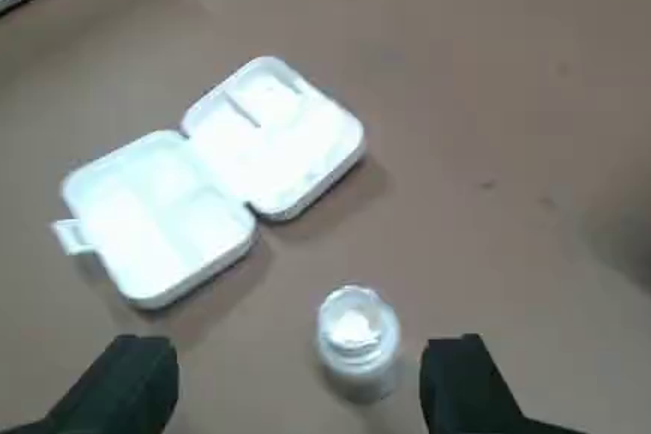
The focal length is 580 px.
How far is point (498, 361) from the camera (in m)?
0.261
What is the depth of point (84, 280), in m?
0.322
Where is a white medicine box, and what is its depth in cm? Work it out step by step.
Location: (164, 207)
Endpoints: (96, 253), (335, 103)
Size in the image = √((335 - 96)² + (253 - 103)²) = 282 px
Actual size ≈ 15.4 cm
Distance from the camera = focal length · actual size / size in the image = 580 · 15.4 / 282 = 31.7 cm
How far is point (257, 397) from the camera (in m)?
0.267
